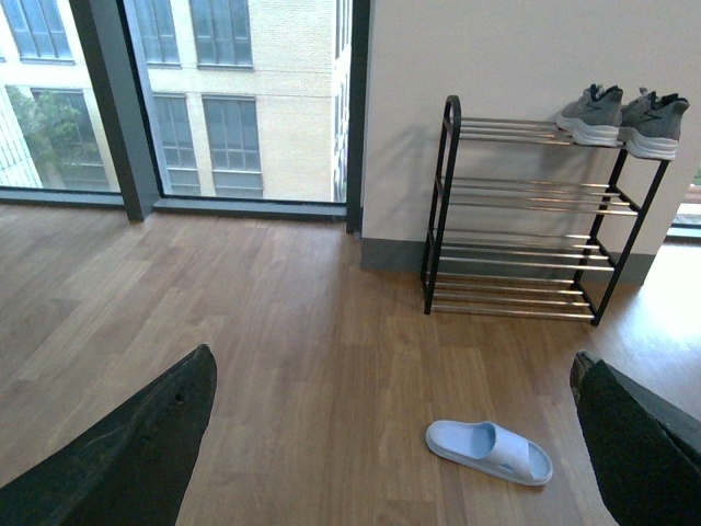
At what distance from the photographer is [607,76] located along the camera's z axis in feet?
3.271

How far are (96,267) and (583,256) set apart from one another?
144.2 centimetres

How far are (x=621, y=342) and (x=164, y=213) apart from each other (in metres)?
1.538

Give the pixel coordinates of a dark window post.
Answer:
[111, 110]

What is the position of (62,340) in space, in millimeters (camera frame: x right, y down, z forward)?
(-699, 174, 1055)

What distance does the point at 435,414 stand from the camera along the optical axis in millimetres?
872

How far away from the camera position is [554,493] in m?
0.747

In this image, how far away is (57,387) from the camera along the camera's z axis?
3.058 feet

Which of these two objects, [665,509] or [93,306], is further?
[93,306]

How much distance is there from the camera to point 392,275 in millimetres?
1279

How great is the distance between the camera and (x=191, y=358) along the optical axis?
0.299ft

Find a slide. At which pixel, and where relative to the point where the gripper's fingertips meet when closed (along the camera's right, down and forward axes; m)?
(490, 452), offset (0.232, 0.294, 0.645)

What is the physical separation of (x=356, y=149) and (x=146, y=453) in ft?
4.417

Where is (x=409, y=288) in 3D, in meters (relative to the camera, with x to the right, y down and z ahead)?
(0.165, 0.056, 1.222)

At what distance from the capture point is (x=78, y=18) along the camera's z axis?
1.307 meters

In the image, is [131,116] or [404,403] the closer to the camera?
[404,403]

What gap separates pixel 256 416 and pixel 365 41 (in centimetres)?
99.9

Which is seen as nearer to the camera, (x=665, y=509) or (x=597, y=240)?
(x=665, y=509)

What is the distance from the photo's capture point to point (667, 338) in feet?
3.480
